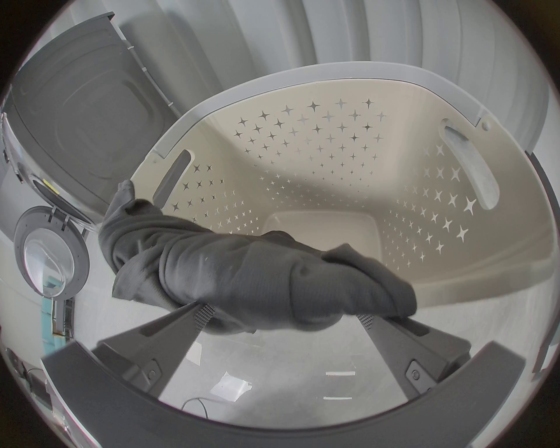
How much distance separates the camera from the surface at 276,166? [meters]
About 0.312 m

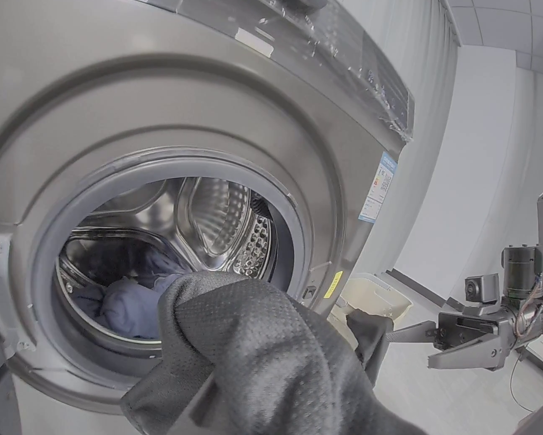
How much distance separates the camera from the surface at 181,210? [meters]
About 0.452 m

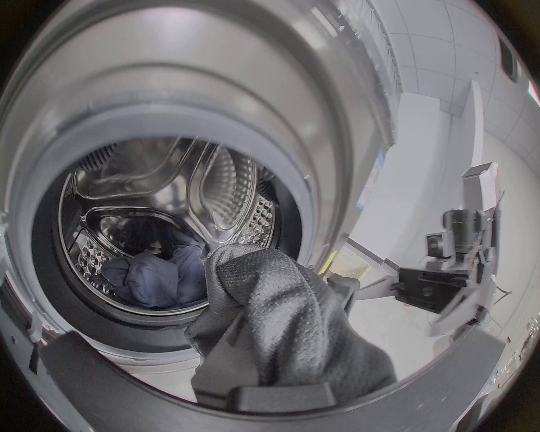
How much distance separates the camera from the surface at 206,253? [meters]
About 0.463 m

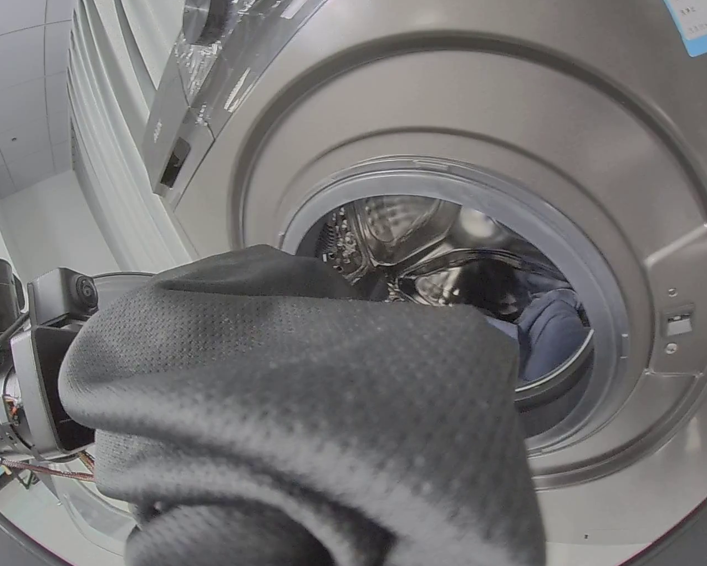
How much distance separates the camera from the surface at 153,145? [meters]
About 0.300 m

